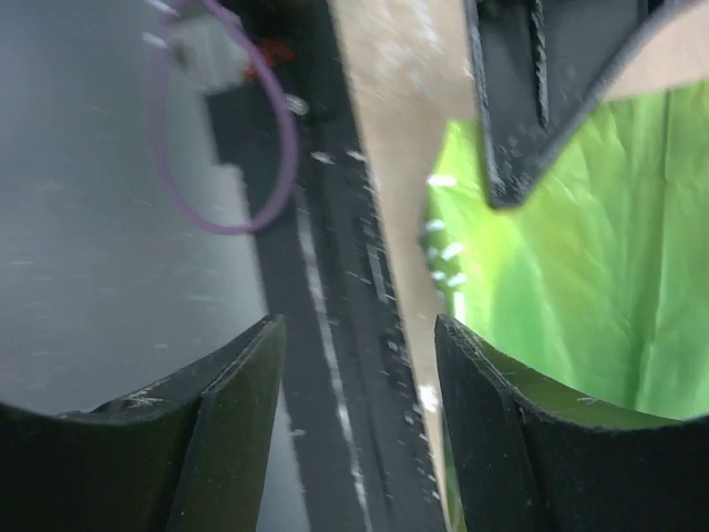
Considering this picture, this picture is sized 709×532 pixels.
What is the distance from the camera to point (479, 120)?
0.173m

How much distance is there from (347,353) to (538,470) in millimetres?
300

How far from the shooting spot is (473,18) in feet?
0.525

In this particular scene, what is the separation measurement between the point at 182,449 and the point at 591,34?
0.588 ft

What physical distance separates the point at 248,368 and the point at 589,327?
0.145 m

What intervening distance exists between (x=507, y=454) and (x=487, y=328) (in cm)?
10.7

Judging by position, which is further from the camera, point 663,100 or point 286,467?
point 286,467

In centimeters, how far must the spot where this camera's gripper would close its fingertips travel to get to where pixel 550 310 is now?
9.0

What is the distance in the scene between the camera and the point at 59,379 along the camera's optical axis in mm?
395

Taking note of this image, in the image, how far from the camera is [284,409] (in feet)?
1.195

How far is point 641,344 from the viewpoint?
16.9cm

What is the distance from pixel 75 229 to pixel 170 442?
0.410 metres

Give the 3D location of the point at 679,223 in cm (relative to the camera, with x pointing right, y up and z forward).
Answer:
(11.4, 1.8, 15.5)

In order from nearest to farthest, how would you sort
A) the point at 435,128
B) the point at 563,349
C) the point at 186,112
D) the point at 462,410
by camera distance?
the point at 462,410
the point at 563,349
the point at 435,128
the point at 186,112

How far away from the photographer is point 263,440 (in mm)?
119

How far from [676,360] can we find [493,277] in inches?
2.89

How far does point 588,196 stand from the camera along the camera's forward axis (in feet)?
0.570

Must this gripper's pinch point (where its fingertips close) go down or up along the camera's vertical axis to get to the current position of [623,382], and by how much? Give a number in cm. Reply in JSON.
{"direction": "down", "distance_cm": 2.7}

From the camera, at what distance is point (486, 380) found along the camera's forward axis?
0.293 ft

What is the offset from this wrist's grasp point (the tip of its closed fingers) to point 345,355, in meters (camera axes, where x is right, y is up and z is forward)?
(-0.014, -0.050, 0.209)

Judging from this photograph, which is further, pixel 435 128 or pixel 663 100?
pixel 435 128

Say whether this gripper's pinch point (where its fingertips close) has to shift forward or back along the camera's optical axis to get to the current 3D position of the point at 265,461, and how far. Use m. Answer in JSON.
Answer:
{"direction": "back", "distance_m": 0.028}

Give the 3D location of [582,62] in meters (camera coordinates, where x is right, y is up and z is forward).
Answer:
(0.080, 0.076, 0.157)

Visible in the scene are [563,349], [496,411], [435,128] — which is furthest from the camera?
[435,128]

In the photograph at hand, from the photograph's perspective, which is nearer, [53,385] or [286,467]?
[286,467]

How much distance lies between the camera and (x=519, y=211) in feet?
0.608

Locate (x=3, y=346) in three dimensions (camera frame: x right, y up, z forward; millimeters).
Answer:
(-337, -69, 404)
